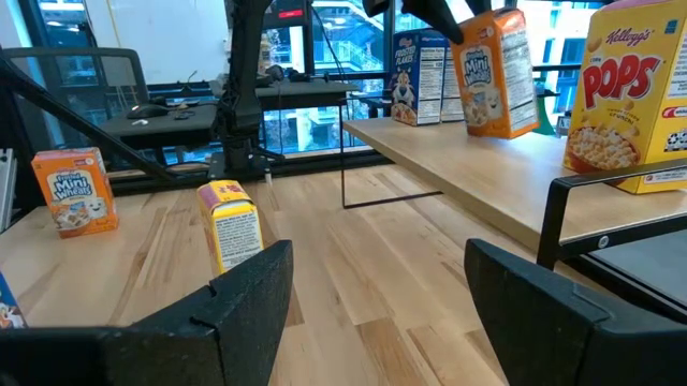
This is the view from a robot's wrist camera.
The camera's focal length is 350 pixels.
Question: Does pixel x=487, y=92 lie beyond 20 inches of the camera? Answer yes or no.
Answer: No

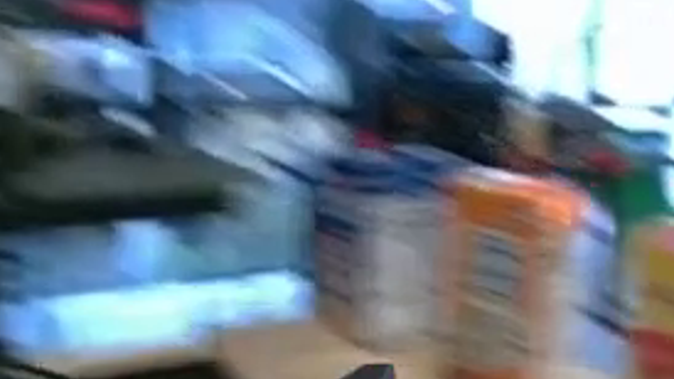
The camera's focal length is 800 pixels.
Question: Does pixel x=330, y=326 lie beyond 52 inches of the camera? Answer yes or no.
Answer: No

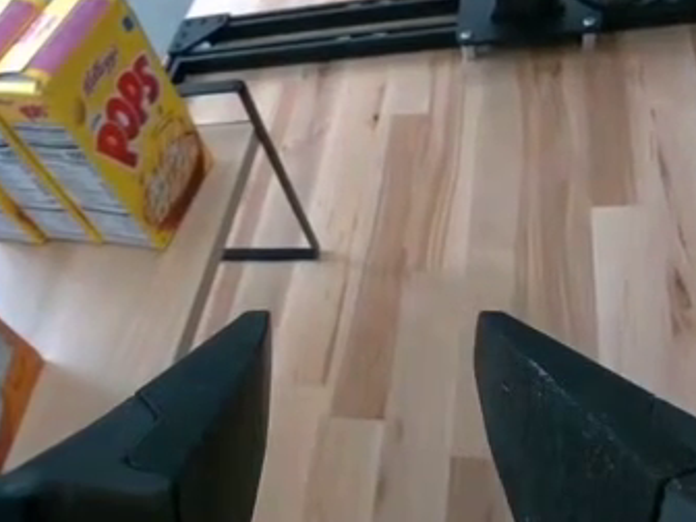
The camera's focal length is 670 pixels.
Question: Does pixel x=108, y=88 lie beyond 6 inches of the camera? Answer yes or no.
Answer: Yes

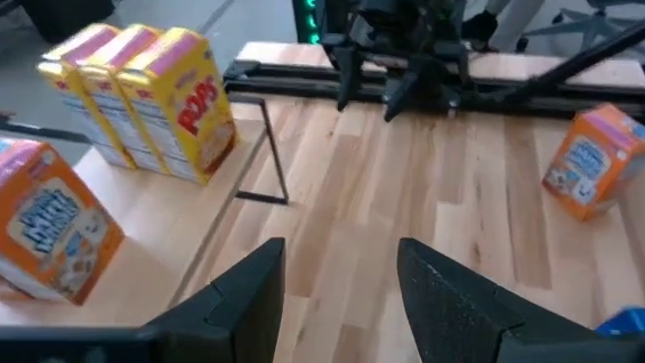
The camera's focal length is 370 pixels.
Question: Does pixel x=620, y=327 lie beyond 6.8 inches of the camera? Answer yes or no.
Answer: Yes

